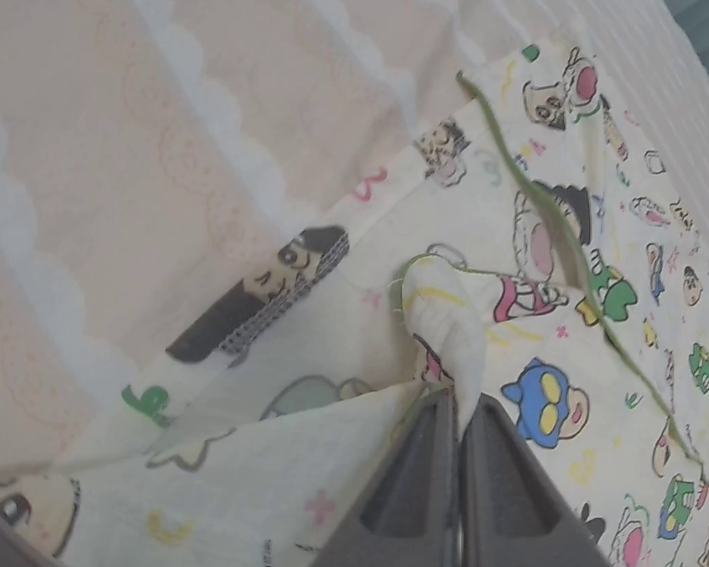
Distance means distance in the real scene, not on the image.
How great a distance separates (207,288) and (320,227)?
43 millimetres

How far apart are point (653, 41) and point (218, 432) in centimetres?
73.5

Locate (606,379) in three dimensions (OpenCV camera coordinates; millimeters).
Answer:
(131, 58, 162)

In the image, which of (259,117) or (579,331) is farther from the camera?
(579,331)

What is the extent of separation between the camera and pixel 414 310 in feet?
0.40

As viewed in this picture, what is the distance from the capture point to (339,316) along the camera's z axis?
124 millimetres

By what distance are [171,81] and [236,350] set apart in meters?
0.10

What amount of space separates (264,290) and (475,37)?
7.52 inches

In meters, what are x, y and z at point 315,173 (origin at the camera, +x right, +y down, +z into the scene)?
(-0.015, -0.040, 0.131)

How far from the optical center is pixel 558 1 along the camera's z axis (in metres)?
0.24

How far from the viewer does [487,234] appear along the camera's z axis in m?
0.15

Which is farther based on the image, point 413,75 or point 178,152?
point 413,75

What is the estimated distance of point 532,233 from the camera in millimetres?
164

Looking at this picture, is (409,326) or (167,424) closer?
(167,424)

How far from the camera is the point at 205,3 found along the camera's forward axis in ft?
0.40

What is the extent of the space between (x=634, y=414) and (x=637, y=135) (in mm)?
249

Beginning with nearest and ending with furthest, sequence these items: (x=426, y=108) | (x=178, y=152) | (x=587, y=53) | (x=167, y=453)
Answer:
(x=167, y=453)
(x=178, y=152)
(x=426, y=108)
(x=587, y=53)

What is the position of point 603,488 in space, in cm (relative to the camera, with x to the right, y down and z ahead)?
(12.1, 11.7, 14.9)

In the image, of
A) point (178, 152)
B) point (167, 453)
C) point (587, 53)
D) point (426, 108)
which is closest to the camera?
point (167, 453)

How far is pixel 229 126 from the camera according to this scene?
121 mm

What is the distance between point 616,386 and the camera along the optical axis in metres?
0.16

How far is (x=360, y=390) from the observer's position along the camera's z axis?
12.1 centimetres

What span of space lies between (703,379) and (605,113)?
258 millimetres
